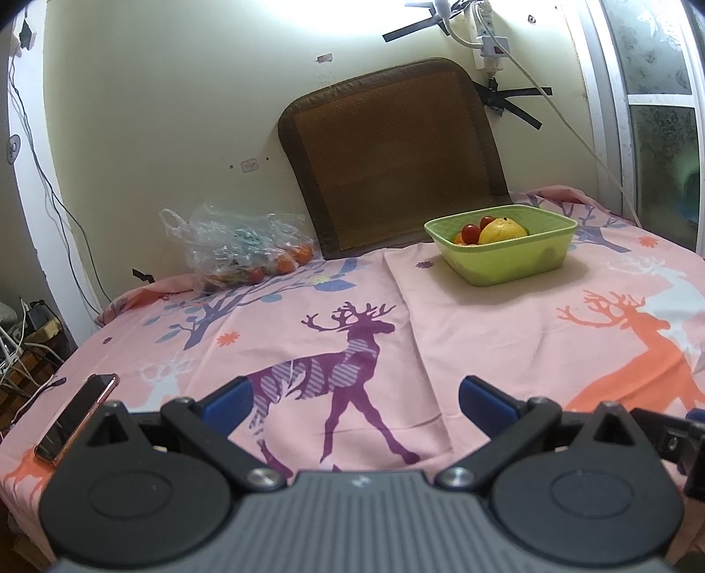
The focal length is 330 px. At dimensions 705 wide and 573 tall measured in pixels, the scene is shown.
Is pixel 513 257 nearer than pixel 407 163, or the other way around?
pixel 513 257

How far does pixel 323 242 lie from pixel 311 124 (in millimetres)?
233

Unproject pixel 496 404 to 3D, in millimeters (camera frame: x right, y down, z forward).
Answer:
(50, 37, 109)

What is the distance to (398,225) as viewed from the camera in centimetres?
61.3

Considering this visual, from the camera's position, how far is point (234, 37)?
46.3 cm

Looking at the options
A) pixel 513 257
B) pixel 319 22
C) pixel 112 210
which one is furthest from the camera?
pixel 112 210

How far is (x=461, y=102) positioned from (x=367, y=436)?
1.929 feet

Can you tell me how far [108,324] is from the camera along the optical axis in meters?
0.57

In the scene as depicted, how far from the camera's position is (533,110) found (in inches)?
20.64

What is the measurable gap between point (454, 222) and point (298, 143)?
326mm

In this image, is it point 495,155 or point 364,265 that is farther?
point 495,155

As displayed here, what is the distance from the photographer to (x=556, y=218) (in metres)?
0.37

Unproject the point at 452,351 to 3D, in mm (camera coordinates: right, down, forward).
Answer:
(76, 39, 260)

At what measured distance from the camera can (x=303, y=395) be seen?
26.1 cm

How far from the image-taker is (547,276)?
335mm

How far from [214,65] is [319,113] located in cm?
26.4

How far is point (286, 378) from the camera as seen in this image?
0.28 m

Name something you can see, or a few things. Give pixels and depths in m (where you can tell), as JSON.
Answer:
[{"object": "yellow fruit", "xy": [502, 232]}, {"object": "clear plastic bag", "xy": [237, 247]}, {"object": "green bowl", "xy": [507, 258], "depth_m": 0.325}, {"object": "brown woven mat", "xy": [397, 154], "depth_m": 0.559}, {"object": "phone", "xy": [76, 417]}, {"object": "pink deer-print cloth", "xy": [507, 335], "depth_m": 0.263}]
